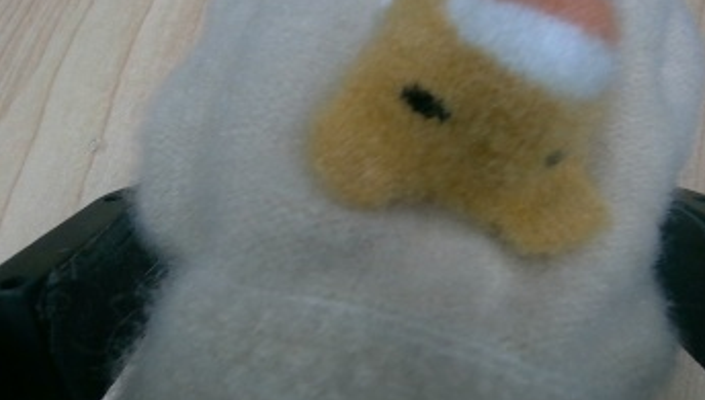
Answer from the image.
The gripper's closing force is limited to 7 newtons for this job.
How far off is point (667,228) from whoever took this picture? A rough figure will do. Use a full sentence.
Seen from the camera, point (667,228) lies at a depth of 3 inches.
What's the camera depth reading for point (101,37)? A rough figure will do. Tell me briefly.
The depth of point (101,37) is 5 inches.
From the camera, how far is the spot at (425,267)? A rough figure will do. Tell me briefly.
The camera depth at the spot at (425,267) is 2 inches.
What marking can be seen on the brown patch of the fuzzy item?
Small black spots
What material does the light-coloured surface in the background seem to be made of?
Wood
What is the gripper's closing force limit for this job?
The closing force limit is 7 newtons.
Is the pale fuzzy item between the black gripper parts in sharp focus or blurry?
It is blurry.
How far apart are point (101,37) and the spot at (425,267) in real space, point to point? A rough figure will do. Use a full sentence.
Measured point to point, point (101,37) and the spot at (425,267) are 4 inches apart.
